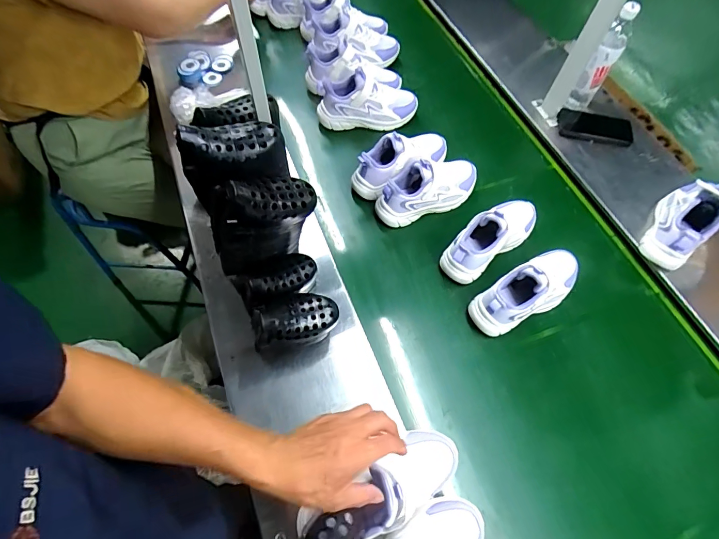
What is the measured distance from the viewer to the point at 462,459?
596mm

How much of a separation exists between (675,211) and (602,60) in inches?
13.65

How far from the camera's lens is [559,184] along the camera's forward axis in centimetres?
85.0

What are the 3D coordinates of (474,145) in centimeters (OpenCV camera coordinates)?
(27.3, -29.3, 90.7)

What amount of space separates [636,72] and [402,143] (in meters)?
1.990

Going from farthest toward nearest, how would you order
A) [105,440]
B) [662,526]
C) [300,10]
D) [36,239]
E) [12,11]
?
[36,239] → [300,10] → [12,11] → [662,526] → [105,440]

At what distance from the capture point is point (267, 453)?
37.4cm

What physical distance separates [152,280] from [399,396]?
116.5cm

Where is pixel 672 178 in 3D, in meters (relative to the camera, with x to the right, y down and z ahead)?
(0.671, -0.194, 0.822)

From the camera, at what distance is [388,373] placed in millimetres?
650

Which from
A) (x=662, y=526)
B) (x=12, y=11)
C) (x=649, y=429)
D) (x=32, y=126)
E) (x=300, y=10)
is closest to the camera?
(x=662, y=526)

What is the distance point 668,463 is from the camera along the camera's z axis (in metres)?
0.598

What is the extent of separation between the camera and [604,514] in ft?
1.839

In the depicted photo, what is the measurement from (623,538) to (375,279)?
537 mm

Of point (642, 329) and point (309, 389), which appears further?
point (642, 329)

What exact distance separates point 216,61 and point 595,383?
106.5 centimetres

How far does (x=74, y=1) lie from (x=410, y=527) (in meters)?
1.057

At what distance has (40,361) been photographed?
0.968ft

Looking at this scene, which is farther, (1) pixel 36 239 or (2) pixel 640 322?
(1) pixel 36 239

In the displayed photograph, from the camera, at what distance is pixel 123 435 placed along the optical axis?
1.096 feet

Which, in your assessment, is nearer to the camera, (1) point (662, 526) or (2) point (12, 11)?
(1) point (662, 526)

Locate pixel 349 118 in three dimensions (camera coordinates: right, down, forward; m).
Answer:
(-0.022, -0.341, 0.867)

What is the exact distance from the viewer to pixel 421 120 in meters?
0.957
